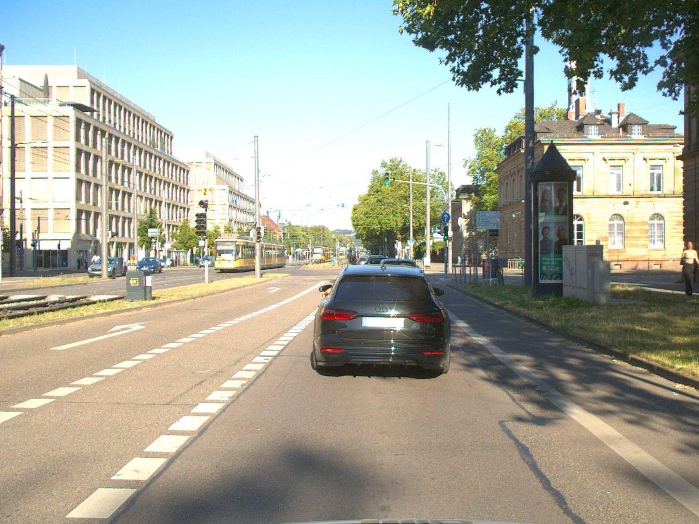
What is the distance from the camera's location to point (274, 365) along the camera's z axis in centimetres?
1003

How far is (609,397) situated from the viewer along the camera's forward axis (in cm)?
798

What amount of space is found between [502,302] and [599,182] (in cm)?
3974

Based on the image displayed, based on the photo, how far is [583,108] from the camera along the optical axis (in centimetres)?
6217

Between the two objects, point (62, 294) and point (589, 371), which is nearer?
point (589, 371)

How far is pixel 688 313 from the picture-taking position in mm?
15113

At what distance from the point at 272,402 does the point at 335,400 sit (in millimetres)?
792

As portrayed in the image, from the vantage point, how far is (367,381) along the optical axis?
8.92 m

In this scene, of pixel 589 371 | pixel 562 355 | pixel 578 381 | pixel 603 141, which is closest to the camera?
pixel 578 381

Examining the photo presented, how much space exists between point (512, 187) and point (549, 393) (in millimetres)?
62738

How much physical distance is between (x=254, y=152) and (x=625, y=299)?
1155 inches

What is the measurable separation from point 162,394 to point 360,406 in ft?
7.42

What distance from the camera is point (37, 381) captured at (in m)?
8.66

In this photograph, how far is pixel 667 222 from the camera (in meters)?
57.5

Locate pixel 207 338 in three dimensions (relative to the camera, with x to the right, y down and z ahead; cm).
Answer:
(-263, 134, 1322)

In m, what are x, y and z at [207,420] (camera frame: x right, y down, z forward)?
(-1.33, 1.42, 6.69)

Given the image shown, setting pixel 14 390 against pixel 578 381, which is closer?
pixel 14 390

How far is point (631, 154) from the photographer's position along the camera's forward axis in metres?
57.8

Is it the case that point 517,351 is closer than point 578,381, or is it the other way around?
point 578,381

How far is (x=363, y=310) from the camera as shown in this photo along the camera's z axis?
28.5ft

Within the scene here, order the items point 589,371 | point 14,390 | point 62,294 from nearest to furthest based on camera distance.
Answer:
point 14,390 → point 589,371 → point 62,294

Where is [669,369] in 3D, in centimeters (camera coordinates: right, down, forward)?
(438, 141, 951)

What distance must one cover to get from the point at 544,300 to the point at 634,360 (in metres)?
9.94
